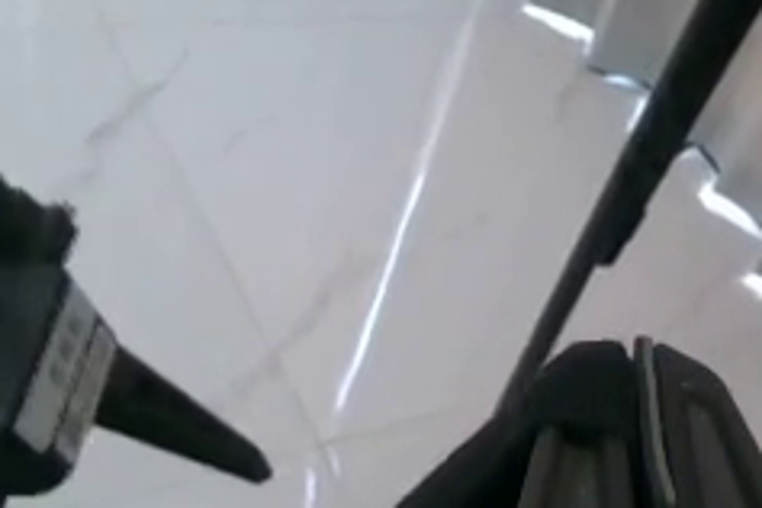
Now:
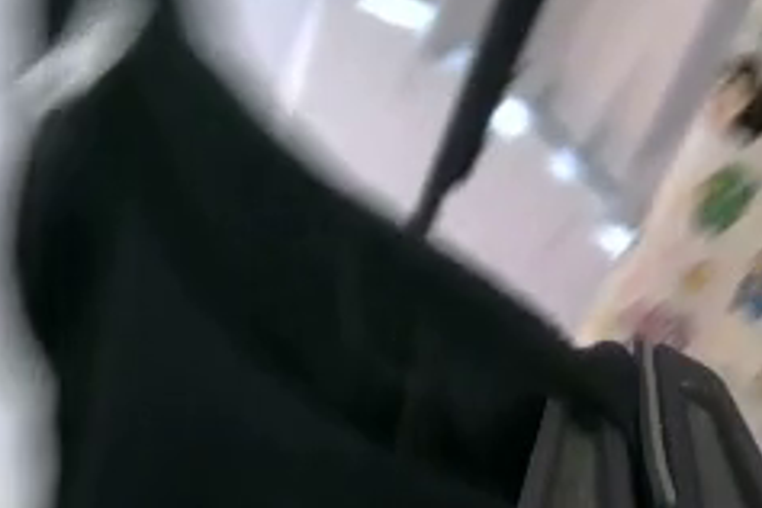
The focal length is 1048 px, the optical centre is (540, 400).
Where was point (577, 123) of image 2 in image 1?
[741, 165]
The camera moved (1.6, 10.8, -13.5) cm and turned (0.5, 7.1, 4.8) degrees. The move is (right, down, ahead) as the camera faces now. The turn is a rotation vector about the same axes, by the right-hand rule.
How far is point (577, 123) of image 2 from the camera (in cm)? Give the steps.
In image 1: (741, 165)
Lens distortion: small
With the camera's turn undone = (741, 165) rotated by (-0.5, -7.1, -4.8) degrees = (589, 168)
Disparity in y = 168 - 123 = 45 px
Pixels from centre = 168 - 400 = -232 px
Depth = (focal length * move down - pixels from centre * move ahead) / disparity = (1048 * 10.8 - (-232) * (-13.5)) / 45 = (11318.4 - 3132) / 45 = 8186.4 / 45 = 181.9 cm
